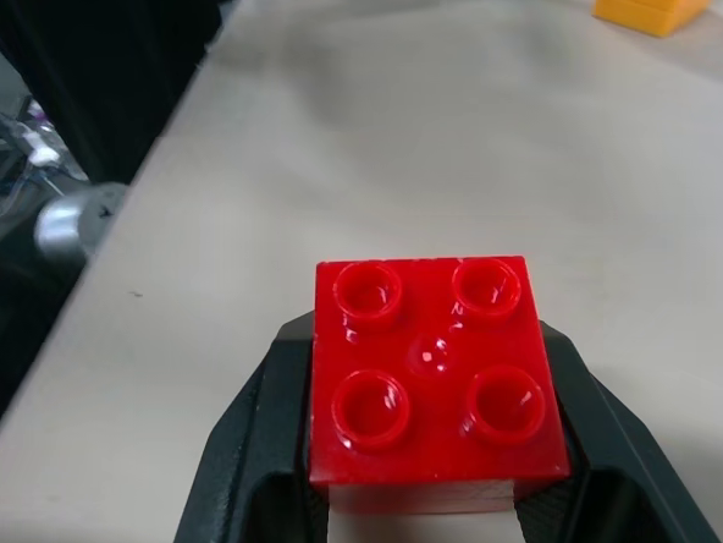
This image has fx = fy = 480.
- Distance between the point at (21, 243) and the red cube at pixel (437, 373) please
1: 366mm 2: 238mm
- 1
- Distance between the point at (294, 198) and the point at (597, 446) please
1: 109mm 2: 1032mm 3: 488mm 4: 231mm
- 1
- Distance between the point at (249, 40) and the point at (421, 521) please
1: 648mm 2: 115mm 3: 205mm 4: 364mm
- 3
